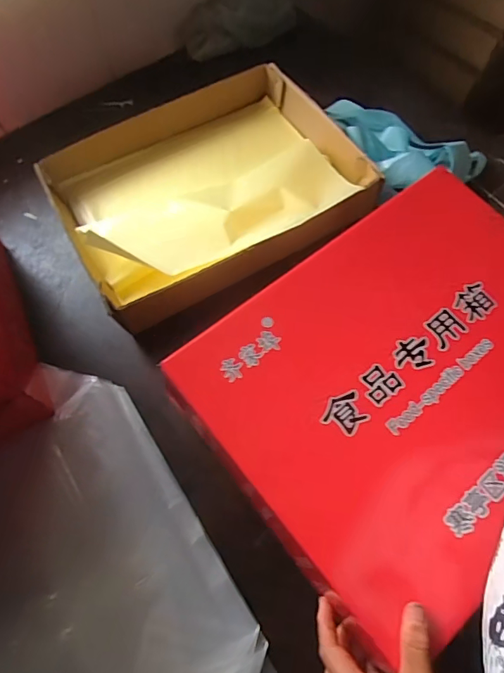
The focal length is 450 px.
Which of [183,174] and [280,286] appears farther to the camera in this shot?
[183,174]

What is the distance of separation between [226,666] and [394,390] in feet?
1.105

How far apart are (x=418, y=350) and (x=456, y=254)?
0.477ft

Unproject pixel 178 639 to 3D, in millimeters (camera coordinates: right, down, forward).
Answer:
(-79, 328, 485)

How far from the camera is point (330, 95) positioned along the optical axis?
4.415 feet

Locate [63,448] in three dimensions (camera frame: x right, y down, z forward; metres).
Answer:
(-0.243, 0.144, 0.575)

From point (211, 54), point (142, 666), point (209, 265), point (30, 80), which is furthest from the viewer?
point (211, 54)

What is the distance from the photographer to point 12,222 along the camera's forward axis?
797mm

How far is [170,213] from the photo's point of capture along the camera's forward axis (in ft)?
2.240

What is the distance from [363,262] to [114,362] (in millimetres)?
400

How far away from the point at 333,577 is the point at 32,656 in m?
0.330

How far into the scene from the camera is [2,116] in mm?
928

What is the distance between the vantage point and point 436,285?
527 millimetres

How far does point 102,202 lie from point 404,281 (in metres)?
0.548

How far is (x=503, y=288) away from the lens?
523mm

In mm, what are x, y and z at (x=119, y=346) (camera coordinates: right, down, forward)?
(-201, 15, 678)

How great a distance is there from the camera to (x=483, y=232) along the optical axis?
20.35 inches

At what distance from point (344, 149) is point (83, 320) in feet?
1.649

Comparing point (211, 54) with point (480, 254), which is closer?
point (480, 254)

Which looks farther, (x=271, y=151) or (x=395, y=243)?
(x=271, y=151)

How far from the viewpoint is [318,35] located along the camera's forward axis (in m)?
1.144

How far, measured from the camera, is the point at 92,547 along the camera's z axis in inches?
20.63

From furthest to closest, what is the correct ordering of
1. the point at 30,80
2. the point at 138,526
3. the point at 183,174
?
1. the point at 30,80
2. the point at 183,174
3. the point at 138,526
